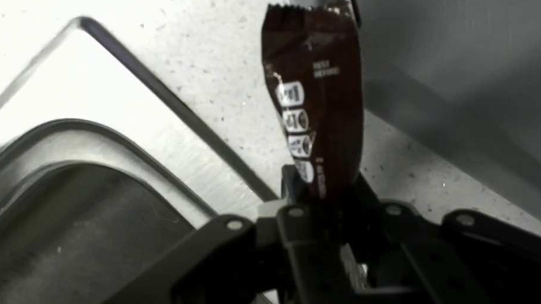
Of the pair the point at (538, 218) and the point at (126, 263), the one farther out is the point at (126, 263).
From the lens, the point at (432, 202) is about 0.221 m away.
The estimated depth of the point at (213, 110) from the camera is 0.207 m.
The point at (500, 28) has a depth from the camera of 0.185 m.
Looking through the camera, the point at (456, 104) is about 0.198 m away.
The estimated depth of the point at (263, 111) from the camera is 0.207 m.
